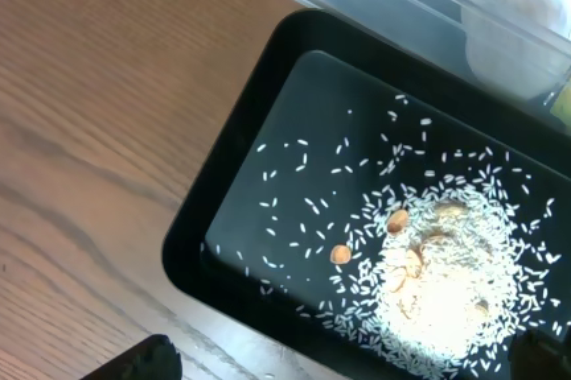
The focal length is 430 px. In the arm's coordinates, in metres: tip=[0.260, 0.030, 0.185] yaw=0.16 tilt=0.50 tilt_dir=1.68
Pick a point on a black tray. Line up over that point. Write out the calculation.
Black tray: at (329, 71)
Where the gripper would land: (329, 267)
Gap right in the image ≈ -0.002 m
Gap up in the image ≈ 0.133 m
Image right, in the arm's axes = (cos(yaw), sin(yaw)) = (cos(0.16), sin(0.16)) = (0.987, 0.159)
Image up, in the arm's axes = (-sin(yaw), cos(yaw)) = (-0.159, 0.987)
Move = gap right × image right + gap up × image up = -0.002 × (0.987, 0.159) + 0.133 × (-0.159, 0.987) = (-0.023, 0.131) m
Goal = tip + move = (0.260, 0.030) + (-0.023, 0.131) = (0.237, 0.161) m
Length of the move = √((-0.023)² + 0.131²) = 0.133 m
Already lined up (within 0.02 m)? 0.133 ≥ 0.02, so no
